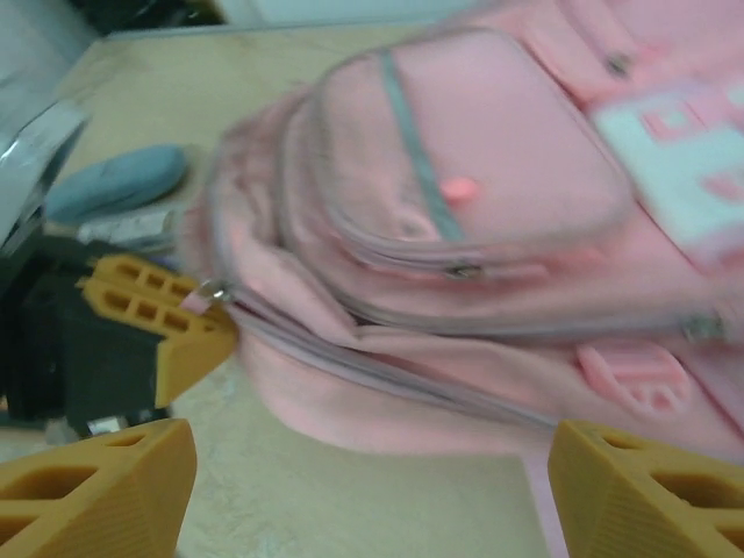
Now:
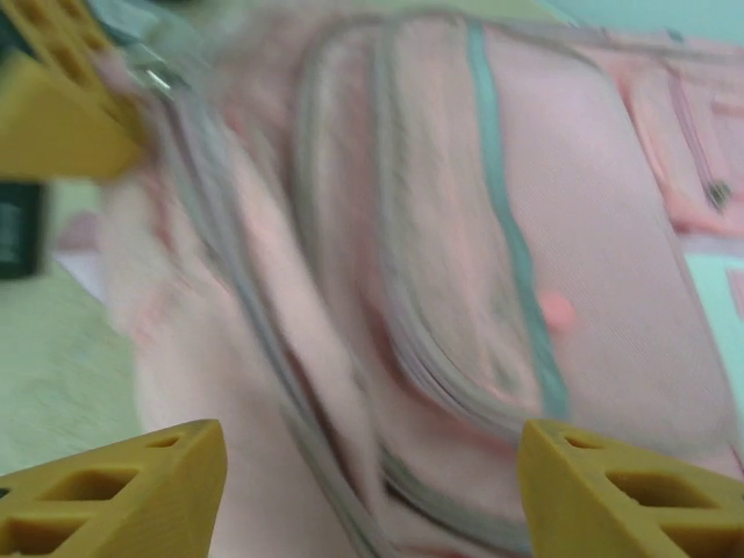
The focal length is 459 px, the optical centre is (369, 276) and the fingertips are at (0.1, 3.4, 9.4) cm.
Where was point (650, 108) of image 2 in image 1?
[541, 32]
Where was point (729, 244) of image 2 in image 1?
[639, 96]
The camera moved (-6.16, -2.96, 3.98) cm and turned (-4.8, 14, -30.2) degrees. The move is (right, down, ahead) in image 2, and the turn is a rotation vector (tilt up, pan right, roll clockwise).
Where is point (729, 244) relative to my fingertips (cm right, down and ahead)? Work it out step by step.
Same point in image 1: (639, 96)
Lens distortion: small
With the camera's turn undone = (639, 96) rotated by (4.8, -14, 30.2) degrees = (568, 196)
Shift in x = 568 - 729 = -161 px
Pixels from centre = 568 - 369 = 199 px
Depth = (focal length × move right - pixels from centre × move ahead) / shift = (459 × (-6.16) - 199 × 3.98) / (-161) = (-2827.44 - 792.02) / (-161) = -3619.46 / (-161) = 22.5 cm
Right of the camera ≈ 17.9 cm
Down from the camera ≈ -1.6 cm
Offset = (right, down, depth) - fingertips = (17.9, -1.6, 22.5) - (0.1, 3.4, 9.4) = (17.8, -5.0, 13.1) cm
Would closing now pinch that exact spot? no
